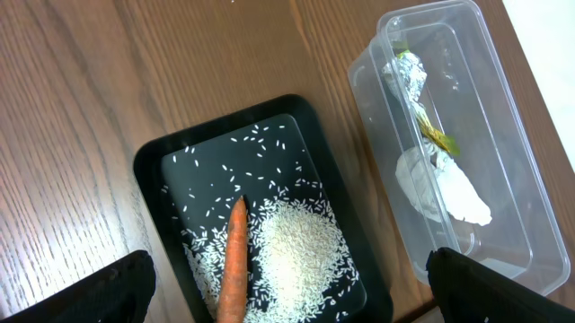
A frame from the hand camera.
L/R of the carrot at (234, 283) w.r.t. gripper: Left
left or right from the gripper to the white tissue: Right
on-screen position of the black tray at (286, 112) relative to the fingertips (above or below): Above
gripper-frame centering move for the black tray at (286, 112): 0.4 centimetres to the left and 2.5 centimetres down
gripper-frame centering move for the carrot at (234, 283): 5.3 centimetres to the left and 16.2 centimetres down
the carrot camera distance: 28.6 centimetres
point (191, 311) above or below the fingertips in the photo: Below
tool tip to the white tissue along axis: 21.5 centimetres
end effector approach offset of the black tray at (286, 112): 25.6 centimetres
